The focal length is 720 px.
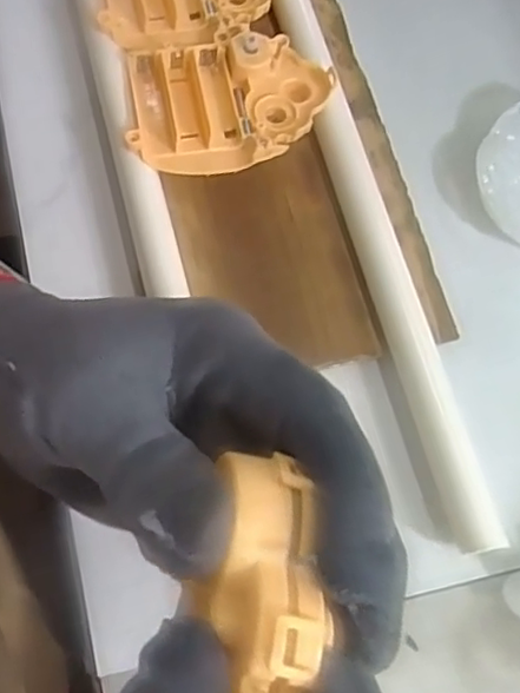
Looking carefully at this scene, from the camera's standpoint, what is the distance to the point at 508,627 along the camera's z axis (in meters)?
0.335

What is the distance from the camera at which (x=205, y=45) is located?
35.3cm

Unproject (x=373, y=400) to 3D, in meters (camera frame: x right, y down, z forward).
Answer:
(0.052, 0.024, 0.356)

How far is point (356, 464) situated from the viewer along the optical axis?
164mm

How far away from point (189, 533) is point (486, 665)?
22.7cm

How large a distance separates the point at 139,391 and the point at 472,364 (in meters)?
0.232

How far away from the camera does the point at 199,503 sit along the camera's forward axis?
0.157 m

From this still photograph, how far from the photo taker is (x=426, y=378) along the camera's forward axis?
349mm

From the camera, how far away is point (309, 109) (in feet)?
1.167

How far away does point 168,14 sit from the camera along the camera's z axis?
360mm

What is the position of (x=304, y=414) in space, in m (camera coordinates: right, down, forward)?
(0.010, 0.015, 0.174)

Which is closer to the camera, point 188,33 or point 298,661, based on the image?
point 298,661

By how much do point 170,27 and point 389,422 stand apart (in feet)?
0.743

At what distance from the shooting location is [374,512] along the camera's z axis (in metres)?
0.159

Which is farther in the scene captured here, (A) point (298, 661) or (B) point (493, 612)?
(B) point (493, 612)

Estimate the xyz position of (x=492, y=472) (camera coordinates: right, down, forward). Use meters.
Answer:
(0.106, 0.056, 0.360)

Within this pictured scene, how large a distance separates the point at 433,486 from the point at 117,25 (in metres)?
0.271

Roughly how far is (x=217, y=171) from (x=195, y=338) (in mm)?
173

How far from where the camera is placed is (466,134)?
0.402m
